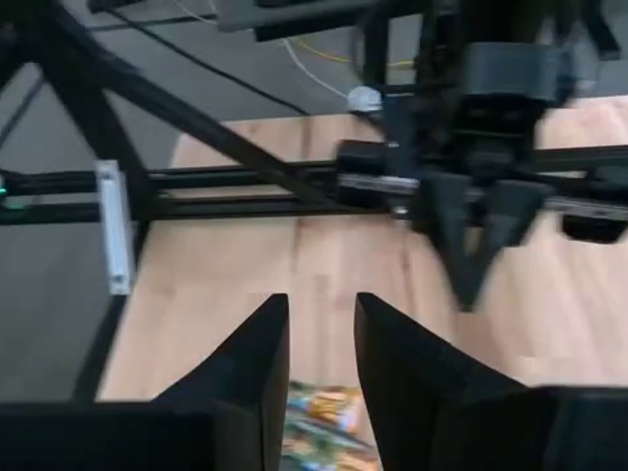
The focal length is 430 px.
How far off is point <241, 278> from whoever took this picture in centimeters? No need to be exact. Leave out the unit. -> 47
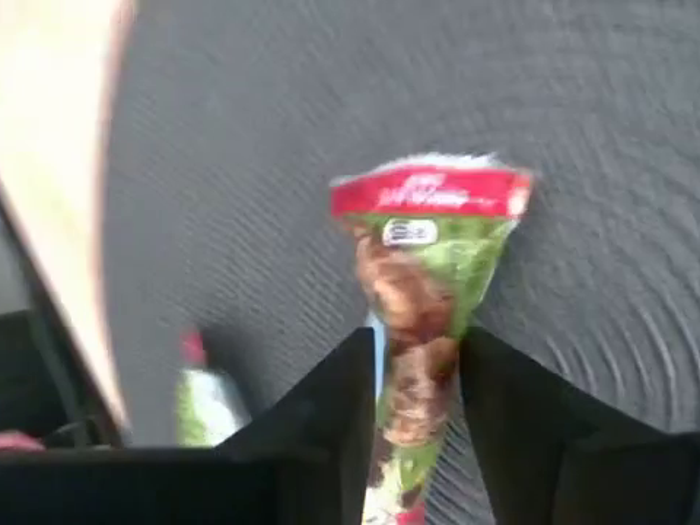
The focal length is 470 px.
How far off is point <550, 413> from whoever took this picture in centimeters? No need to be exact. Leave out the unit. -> 6
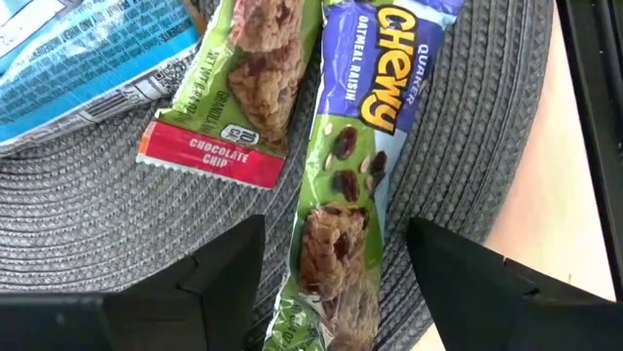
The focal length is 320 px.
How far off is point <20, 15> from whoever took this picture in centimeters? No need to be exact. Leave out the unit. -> 9
